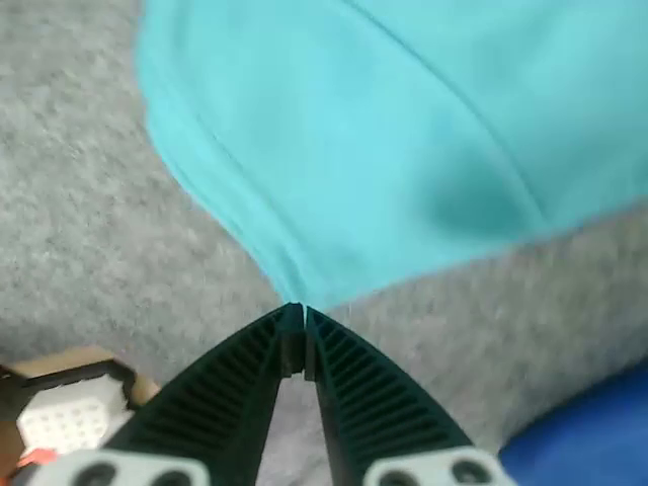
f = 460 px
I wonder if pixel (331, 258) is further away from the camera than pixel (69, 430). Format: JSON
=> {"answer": false}
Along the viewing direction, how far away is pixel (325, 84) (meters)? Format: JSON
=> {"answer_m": 0.148}
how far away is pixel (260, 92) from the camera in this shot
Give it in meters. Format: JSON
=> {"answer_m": 0.152}
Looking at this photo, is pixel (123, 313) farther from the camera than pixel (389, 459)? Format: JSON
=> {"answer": true}
